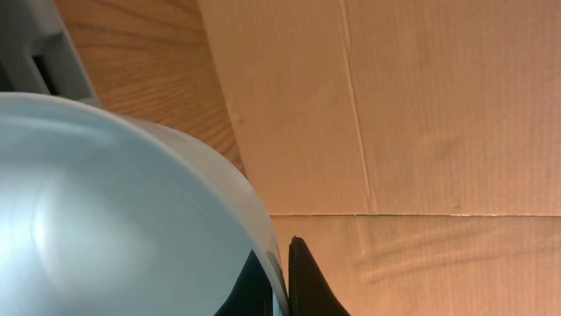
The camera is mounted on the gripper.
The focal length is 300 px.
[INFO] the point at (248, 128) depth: 40.3 centimetres
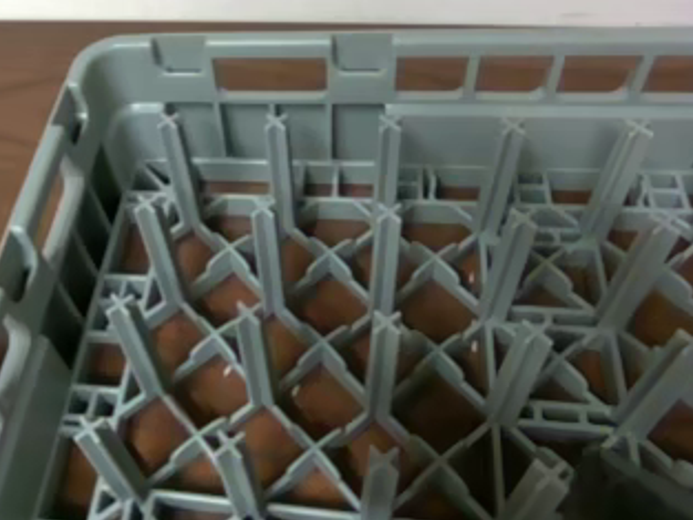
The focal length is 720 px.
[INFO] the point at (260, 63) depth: 39.2 centimetres
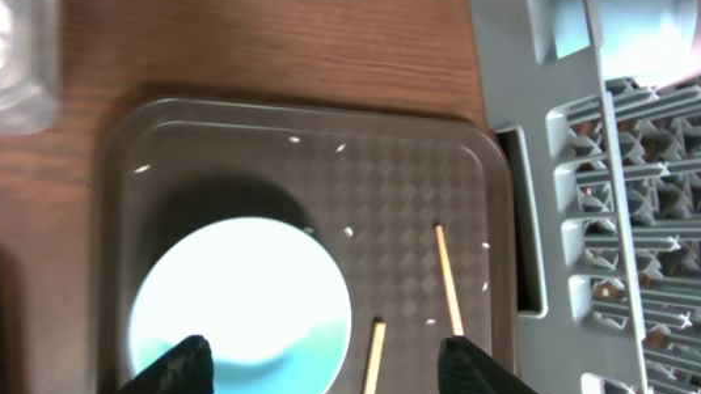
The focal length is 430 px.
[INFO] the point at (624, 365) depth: 27.8 centimetres
